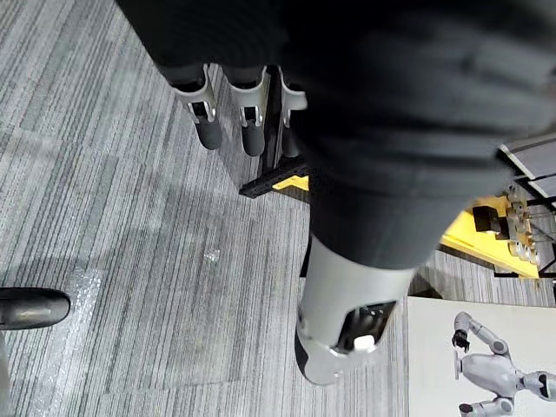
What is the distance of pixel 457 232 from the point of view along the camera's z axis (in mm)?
1022

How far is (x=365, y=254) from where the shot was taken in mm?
71

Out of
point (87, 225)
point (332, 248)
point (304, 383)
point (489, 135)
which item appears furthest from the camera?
point (304, 383)

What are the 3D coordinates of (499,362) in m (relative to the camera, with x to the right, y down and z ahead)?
(0.647, 0.443, 0.782)

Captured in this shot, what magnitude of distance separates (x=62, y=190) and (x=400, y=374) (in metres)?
1.20

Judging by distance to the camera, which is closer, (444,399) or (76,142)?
(76,142)

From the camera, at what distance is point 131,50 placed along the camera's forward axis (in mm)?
630

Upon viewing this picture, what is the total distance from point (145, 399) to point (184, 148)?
0.55 metres

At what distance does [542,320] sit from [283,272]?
74.6cm

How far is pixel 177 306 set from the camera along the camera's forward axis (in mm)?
582

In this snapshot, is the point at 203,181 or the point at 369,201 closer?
the point at 369,201

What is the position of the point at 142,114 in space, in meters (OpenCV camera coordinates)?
(-0.335, -0.239, 0.617)

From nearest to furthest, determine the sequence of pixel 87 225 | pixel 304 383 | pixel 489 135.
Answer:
pixel 489 135 < pixel 87 225 < pixel 304 383

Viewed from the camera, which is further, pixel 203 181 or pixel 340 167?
pixel 203 181

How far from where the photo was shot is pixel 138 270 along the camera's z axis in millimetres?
553

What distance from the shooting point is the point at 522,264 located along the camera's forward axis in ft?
4.59

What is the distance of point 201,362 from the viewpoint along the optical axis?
0.59m

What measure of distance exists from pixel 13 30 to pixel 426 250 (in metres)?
0.83

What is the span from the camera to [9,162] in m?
0.48

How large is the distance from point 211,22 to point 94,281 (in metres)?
0.60

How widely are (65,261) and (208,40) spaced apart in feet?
1.97

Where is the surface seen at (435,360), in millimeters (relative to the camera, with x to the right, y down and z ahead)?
(538, 516, 934)

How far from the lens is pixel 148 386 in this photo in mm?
532
